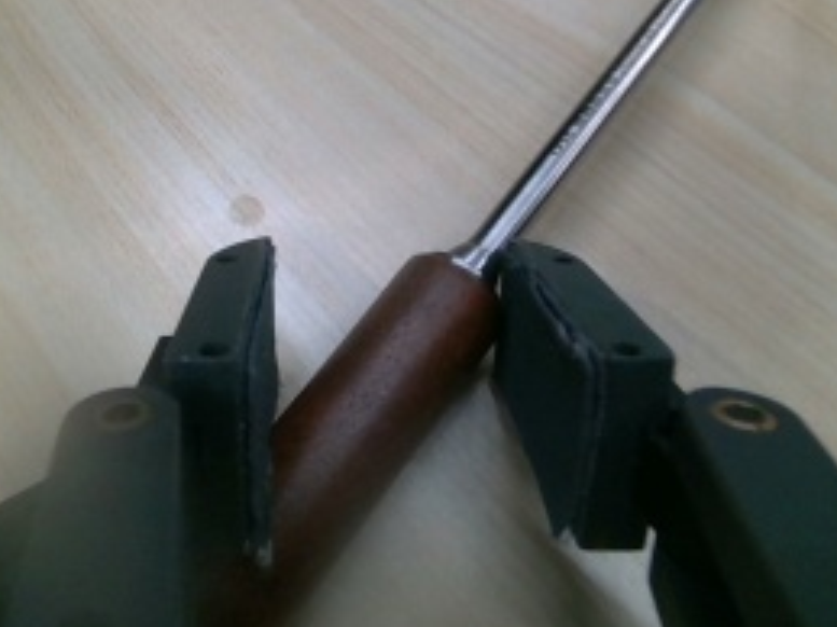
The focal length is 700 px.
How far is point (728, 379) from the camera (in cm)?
10.6
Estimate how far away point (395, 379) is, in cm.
8.4
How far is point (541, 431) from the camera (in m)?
0.080
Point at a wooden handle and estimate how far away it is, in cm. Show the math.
Position in the image: (366, 408)
Opposite edges: (285, 415), (383, 490)
Span in pixels = √((383 − 285)² + (490 − 415)²) = 123 px
Actual span ≈ 1.4 cm
Distance = focal length × actual span / span in pixels = 700 × 1.4 / 123 = 8.0 cm
